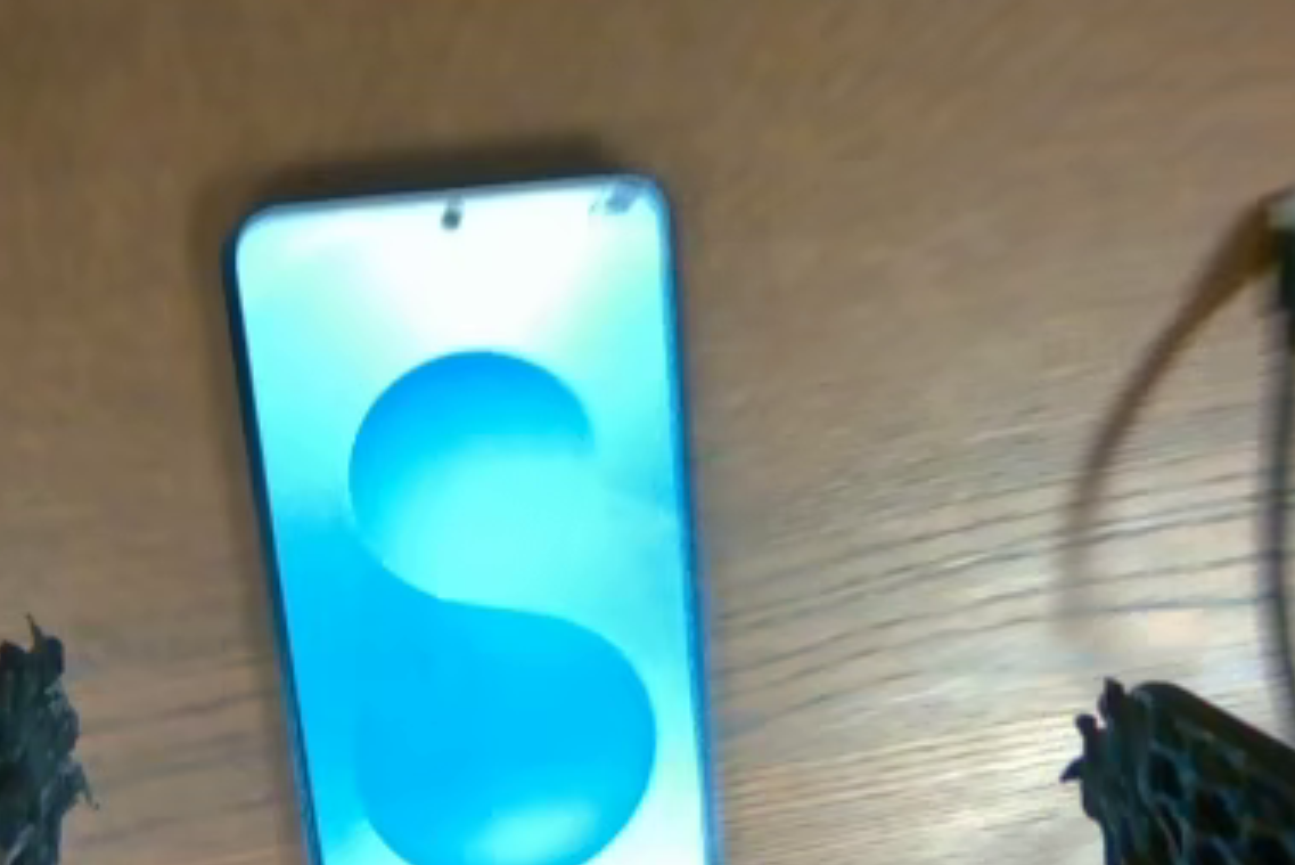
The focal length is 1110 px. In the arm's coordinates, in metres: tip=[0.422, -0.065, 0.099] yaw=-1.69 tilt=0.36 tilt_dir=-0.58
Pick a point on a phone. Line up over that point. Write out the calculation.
Phone: pixel (452, 316)
Where the gripper would land: (501, 458)
Offset right in the image ≈ -0.008 m
Offset up in the image ≈ 0.024 m
Image right, in the arm's axes = (cos(yaw), sin(yaw)) = (cos(-1.69), sin(-1.69)) = (-0.119, -0.993)
Image up, in the arm's axes = (-sin(yaw), cos(yaw)) = (0.993, -0.119)
Move = offset right * image right + offset up * image up = -0.008 * (-0.119, -0.993) + 0.024 * (0.993, -0.119) = (0.025, 0.005) m
Goal = tip + move = (0.422, -0.065) + (0.025, 0.005) = (0.447, -0.060) m
Distance to move = sqrt(0.025^2 + 0.005^2) = 0.025 m
Lined up before moving (within 0.02 m)? 0.025 >= 0.02, so no
